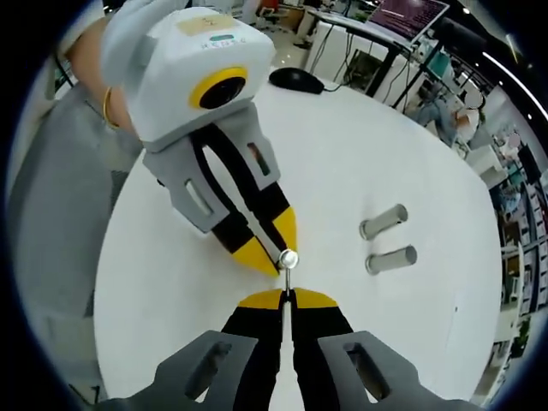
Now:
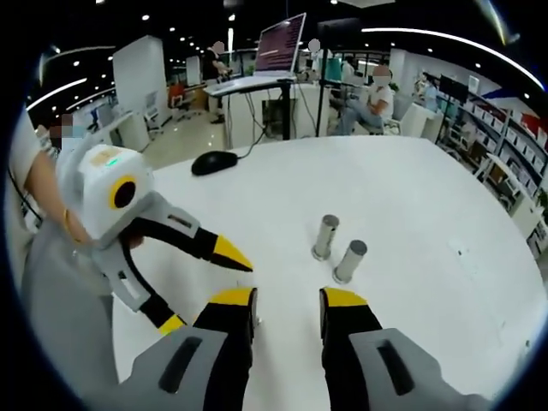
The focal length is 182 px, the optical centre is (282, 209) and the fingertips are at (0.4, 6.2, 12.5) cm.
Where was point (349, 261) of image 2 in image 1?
[394, 260]
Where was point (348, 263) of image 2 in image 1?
[391, 261]
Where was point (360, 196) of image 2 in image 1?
[420, 198]
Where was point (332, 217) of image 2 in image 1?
[404, 209]
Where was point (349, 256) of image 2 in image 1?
[397, 256]
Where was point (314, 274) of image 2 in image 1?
[352, 250]
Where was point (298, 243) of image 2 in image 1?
[351, 212]
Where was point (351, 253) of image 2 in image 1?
[402, 255]
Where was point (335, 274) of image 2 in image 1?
[369, 260]
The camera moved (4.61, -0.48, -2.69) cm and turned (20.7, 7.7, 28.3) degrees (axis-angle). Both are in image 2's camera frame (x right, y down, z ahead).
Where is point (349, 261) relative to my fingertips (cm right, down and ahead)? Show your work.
Same point in image 1: (394, 260)
Lens distortion: too large to triangulate
Estimated depth ≈ 17.3 cm
Right of the camera ≈ 6.9 cm
Down from the camera ≈ 5.4 cm
Offset = (right, down, depth) - fingertips = (6.9, 5.4, 17.3) - (0.4, 6.2, 12.5) = (6.5, -0.8, 4.8) cm
Between the fingers? no
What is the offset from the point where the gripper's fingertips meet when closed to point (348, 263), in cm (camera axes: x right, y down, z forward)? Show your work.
Same point in image 1: (391, 261)
Lens distortion: too large to triangulate
Estimated depth ≈ 17.6 cm
Right of the camera ≈ 7.0 cm
Down from the camera ≈ 5.7 cm
Offset = (right, down, depth) - fingertips = (7.0, 5.7, 17.6) - (0.4, 6.2, 12.5) = (6.6, -0.5, 5.1) cm
Between the fingers? no
